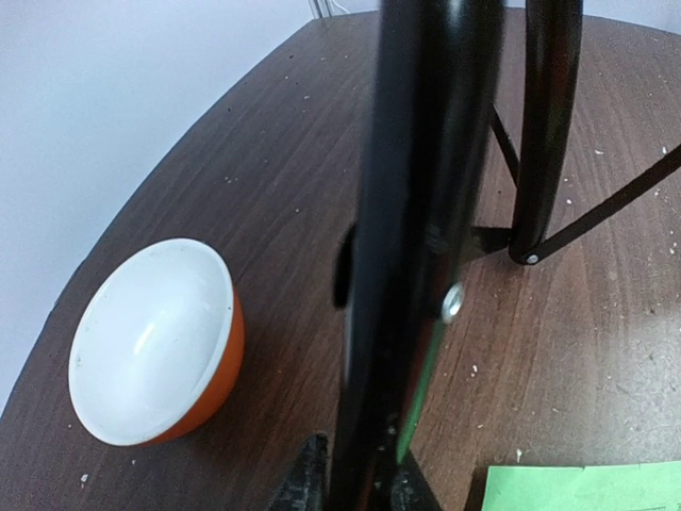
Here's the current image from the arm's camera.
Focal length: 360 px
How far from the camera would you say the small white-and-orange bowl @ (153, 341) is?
198 mm.

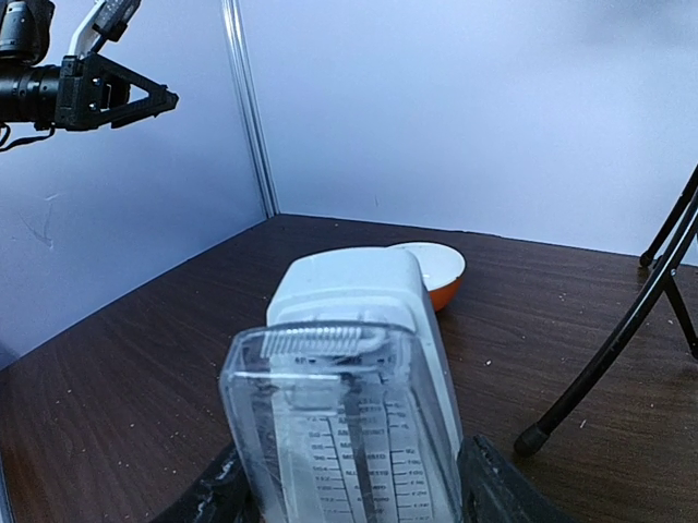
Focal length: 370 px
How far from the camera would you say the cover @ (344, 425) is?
66 mm.

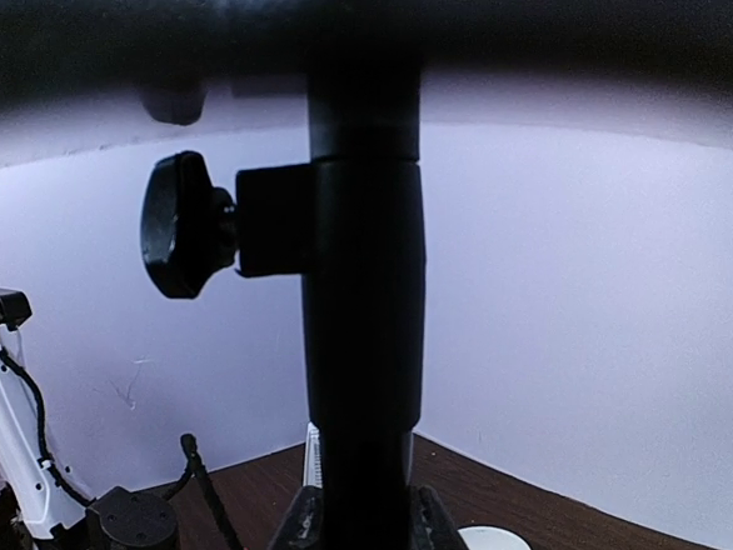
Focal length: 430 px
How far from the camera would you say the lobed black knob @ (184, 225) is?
74 mm.

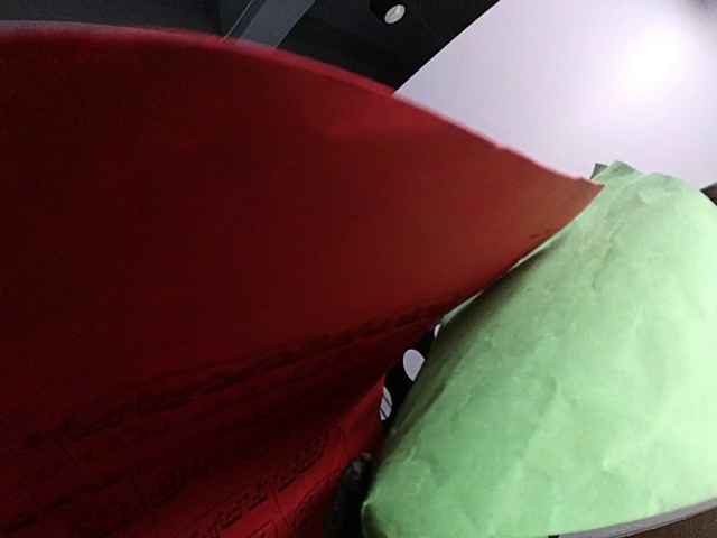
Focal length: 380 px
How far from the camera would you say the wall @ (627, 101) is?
403 mm.

